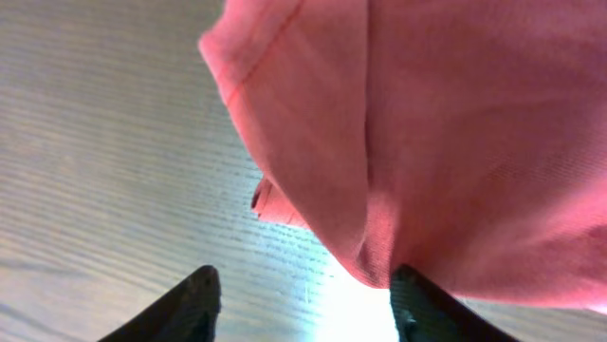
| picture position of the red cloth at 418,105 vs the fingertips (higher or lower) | higher |
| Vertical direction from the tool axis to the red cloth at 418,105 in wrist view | up |
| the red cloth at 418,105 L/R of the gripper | right |
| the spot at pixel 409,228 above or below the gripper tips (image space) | above |
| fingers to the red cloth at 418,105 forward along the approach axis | 0.042 m |
